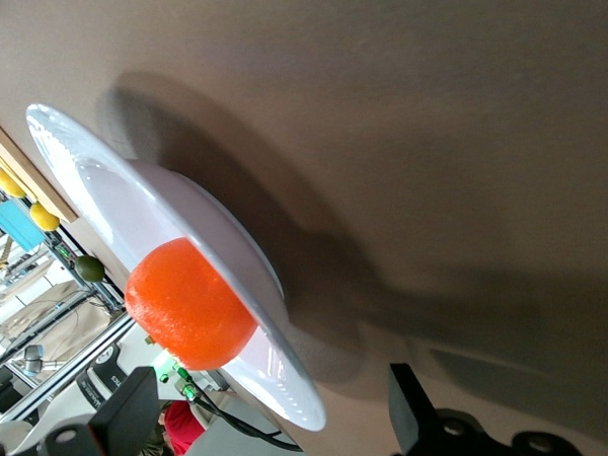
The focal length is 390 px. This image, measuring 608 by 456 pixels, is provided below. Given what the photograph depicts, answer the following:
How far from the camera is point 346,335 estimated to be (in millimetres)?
190

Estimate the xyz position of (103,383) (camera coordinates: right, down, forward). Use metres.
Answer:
(-0.351, 0.273, 0.680)

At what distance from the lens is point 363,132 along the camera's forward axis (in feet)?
0.32

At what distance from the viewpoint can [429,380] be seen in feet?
0.53

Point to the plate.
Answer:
[105, 175]

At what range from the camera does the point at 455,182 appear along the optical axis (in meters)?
0.09

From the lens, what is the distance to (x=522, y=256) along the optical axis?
0.09m

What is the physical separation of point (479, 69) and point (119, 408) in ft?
0.42

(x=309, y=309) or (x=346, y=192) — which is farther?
(x=309, y=309)

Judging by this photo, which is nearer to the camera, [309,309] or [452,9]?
[452,9]

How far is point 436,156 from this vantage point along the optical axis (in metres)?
0.09

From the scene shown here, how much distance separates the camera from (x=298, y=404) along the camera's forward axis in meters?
0.20

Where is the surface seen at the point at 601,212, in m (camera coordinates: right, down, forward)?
(0.054, -0.003, 0.071)

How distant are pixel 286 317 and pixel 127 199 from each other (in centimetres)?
13.0

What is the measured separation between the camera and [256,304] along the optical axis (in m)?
0.12

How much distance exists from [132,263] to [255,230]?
153 mm

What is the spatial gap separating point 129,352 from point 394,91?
75.6 centimetres

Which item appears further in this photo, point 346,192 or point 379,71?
point 346,192
